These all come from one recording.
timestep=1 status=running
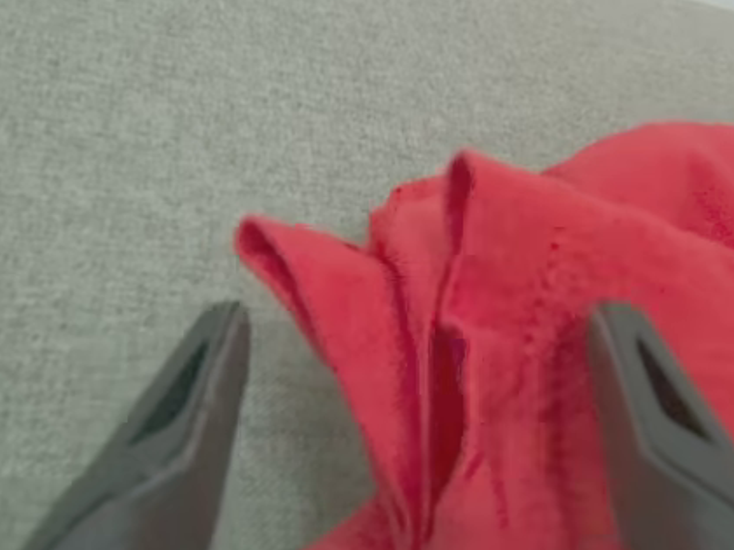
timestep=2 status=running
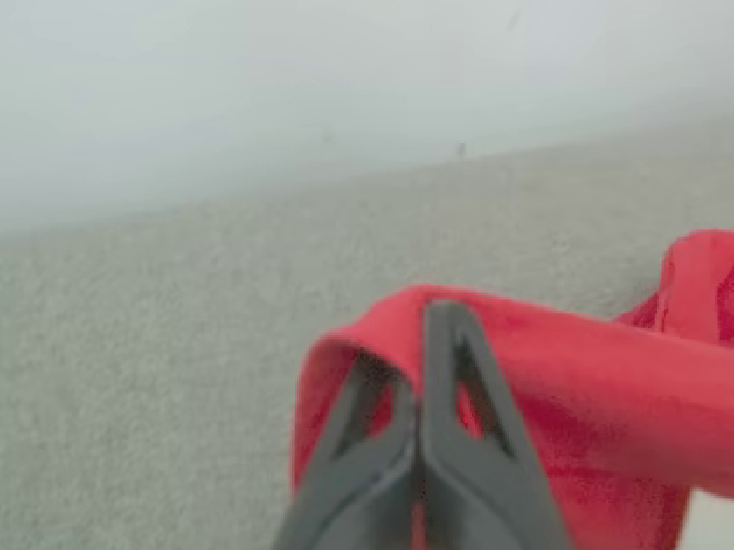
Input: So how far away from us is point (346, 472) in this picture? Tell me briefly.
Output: Roughly 7.8 cm from the viewpoint.
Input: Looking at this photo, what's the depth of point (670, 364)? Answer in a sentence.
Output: I'd say 12.0 cm.
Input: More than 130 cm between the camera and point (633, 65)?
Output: no
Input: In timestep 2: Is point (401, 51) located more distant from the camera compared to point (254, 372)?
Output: yes
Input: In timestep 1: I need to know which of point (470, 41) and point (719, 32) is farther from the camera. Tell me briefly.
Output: Looks like point (719, 32).
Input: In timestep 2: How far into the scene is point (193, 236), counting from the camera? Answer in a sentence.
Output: It's about 32.9 cm away.
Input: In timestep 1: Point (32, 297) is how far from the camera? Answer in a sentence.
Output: It's roughly 12.6 cm from the lens.
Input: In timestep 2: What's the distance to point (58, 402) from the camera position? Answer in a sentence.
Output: It's 25.5 cm away.
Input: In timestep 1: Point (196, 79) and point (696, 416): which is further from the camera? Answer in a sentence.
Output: Point (196, 79) lies farther out.
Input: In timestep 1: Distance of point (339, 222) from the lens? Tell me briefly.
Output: Around 15.3 cm.
